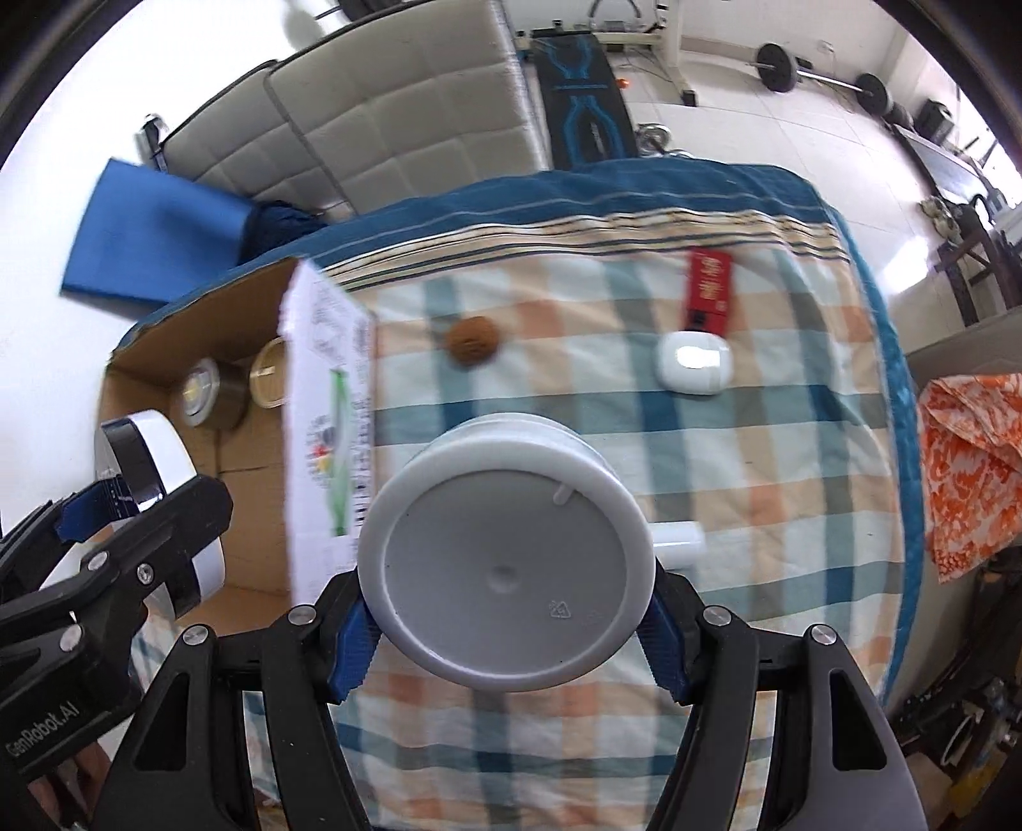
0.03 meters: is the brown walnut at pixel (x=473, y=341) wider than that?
Yes.
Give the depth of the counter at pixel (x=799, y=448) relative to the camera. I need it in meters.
About 0.23 meters.
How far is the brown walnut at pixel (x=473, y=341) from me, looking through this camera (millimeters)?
About 276 millimeters.
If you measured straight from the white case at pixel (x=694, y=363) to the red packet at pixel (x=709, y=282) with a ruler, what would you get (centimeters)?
About 7 centimeters.
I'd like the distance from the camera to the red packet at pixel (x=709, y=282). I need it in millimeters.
About 251 millimeters.
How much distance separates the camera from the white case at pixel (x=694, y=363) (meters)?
About 0.24 meters.
